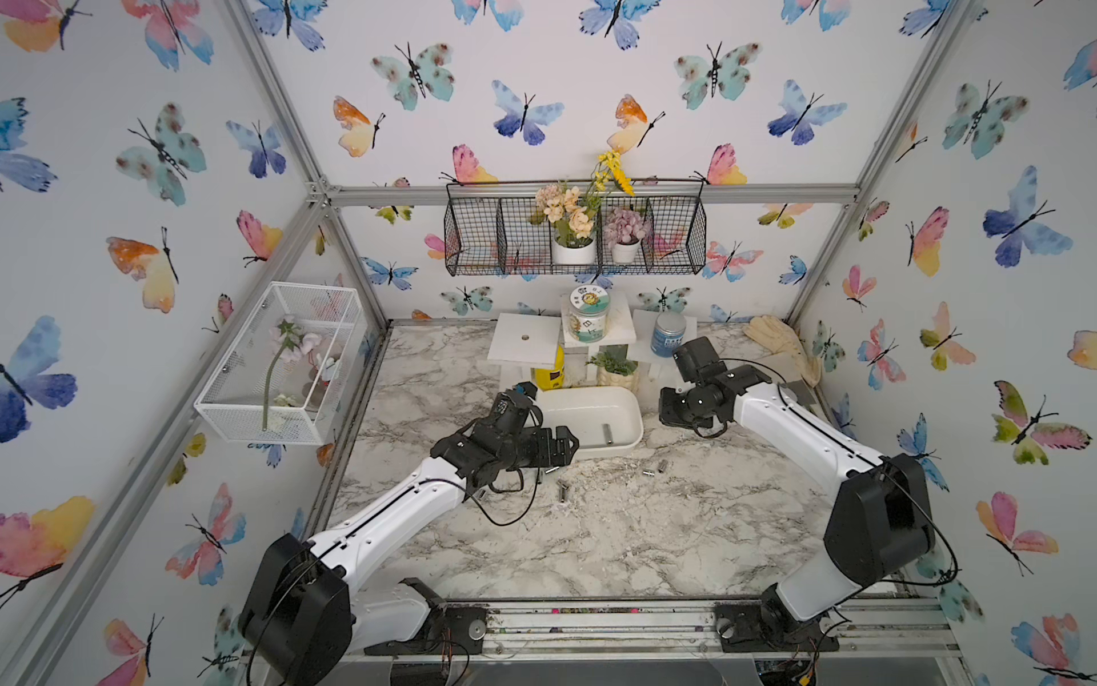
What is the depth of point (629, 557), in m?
0.837
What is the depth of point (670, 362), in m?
0.944
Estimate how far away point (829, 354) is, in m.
1.110
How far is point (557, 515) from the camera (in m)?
0.886
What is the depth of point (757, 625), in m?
0.749
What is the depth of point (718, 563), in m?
0.833
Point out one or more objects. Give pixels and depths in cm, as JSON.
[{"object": "green lidded jar", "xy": [588, 304], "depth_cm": 82.9}, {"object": "beige work glove", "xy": [773, 331], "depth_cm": 120.5}, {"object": "purple flowers white pot", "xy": [624, 230], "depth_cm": 91.2}, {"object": "beige flowers white pot", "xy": [574, 236], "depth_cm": 84.4}, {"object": "small succulent pot", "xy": [612, 372], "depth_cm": 99.5}, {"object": "yellow bottle", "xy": [553, 379], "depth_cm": 102.4}]
